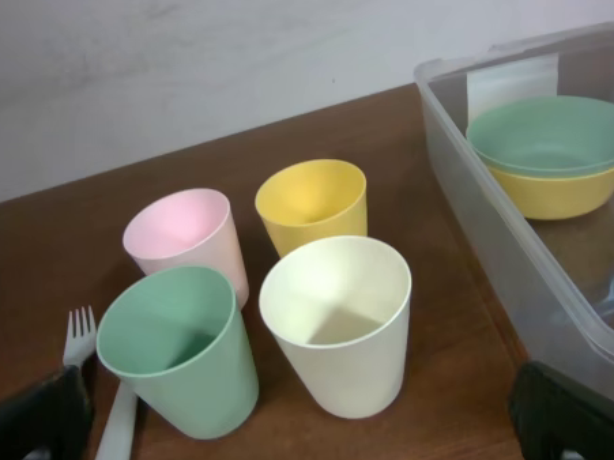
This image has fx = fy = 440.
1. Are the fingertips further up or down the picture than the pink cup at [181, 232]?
down
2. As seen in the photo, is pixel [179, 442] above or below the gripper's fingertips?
below
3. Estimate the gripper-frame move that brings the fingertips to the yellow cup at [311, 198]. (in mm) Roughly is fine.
4 to the right, 53 down, 243 forward
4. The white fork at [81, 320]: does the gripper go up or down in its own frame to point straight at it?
down
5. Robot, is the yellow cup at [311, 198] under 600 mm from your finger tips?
yes
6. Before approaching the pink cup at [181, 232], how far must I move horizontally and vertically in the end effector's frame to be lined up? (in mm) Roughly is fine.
96 to the left, 78 down
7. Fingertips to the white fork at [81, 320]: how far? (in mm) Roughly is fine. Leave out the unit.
341
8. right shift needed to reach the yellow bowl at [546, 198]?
yes
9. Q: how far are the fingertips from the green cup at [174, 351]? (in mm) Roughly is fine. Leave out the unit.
218
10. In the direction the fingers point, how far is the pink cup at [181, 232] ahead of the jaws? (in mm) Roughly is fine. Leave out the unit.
234
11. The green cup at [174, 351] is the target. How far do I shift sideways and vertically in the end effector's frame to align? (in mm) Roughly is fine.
86 to the left, 127 down
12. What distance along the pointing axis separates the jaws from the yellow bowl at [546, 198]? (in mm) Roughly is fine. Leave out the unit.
235
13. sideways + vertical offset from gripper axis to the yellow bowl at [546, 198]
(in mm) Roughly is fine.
179 to the right, 50 down
